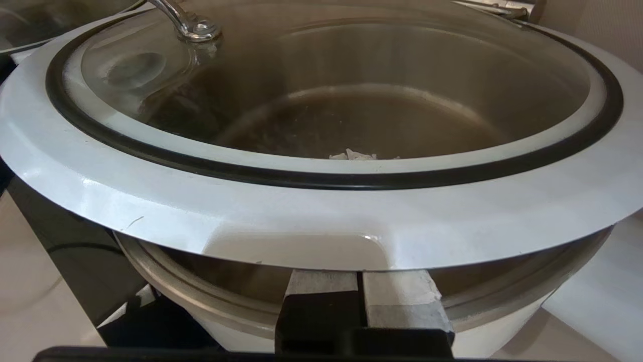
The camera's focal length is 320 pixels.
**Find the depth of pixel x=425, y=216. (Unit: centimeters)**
8.8 centimeters

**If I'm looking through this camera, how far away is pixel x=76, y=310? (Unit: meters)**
0.267 meters

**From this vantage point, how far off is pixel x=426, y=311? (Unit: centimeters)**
7.2 centimeters

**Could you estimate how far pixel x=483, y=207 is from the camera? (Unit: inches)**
3.6 inches

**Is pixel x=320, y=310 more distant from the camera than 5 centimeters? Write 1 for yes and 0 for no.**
1

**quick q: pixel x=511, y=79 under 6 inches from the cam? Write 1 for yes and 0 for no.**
0

